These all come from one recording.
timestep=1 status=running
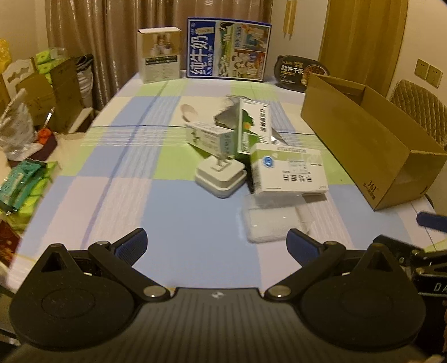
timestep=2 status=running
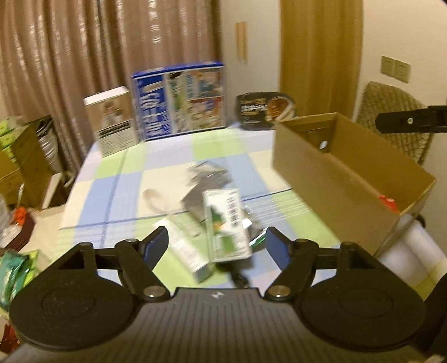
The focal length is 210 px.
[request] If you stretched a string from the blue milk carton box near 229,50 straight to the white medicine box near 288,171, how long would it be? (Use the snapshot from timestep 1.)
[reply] They're about 54.3 cm apart.
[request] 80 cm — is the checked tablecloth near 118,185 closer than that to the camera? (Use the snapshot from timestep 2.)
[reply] yes
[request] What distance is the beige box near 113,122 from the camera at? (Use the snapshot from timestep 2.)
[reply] Roughly 56.3 cm from the viewpoint.
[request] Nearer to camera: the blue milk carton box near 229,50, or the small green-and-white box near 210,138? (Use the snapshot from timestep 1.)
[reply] Closer: the small green-and-white box
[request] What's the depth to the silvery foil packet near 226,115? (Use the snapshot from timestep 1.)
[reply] Around 41.9 cm.
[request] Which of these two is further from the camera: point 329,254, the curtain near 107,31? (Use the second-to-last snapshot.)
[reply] My answer is the curtain near 107,31.
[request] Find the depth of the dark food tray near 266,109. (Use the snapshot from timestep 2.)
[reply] Depth: 67.1 cm.
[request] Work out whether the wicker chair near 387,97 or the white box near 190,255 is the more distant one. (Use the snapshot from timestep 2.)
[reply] The wicker chair is further away.
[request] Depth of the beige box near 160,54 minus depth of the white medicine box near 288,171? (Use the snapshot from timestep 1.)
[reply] 29.2 cm, approximately.
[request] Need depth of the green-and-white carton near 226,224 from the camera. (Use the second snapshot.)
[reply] It's roughly 31.2 cm from the lens.
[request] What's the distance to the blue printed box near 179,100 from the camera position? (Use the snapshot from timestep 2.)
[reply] About 61.2 cm.
